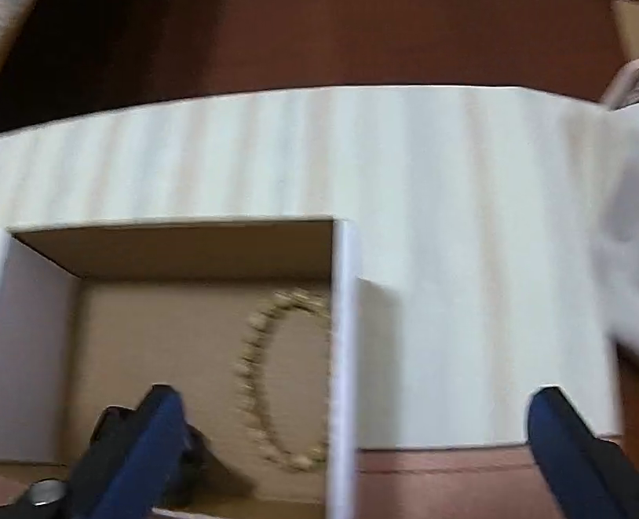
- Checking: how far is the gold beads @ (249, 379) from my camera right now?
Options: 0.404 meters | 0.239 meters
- 0.239 meters
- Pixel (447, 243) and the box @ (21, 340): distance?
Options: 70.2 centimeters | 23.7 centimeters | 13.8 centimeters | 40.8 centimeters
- 23.7 centimeters
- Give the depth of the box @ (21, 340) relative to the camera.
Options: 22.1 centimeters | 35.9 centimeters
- 22.1 centimeters
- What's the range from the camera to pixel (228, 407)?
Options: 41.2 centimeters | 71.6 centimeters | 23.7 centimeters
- 23.7 centimeters
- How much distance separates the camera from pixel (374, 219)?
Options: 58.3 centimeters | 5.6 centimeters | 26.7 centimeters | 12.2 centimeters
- 26.7 centimeters
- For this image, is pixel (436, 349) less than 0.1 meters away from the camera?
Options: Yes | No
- No
